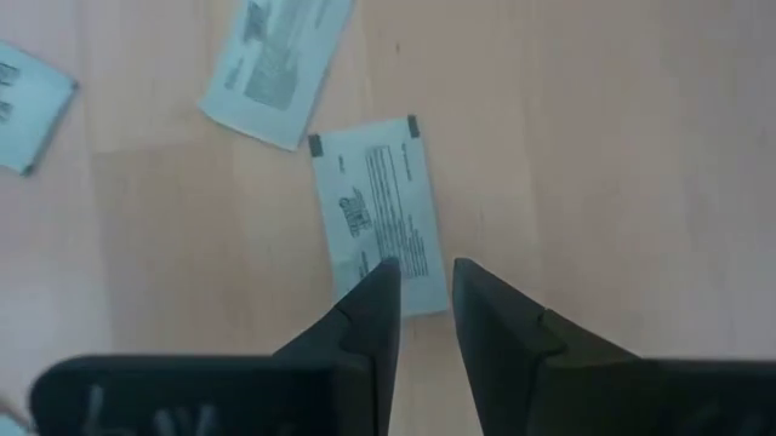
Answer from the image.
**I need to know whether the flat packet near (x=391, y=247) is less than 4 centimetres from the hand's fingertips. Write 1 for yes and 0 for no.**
1

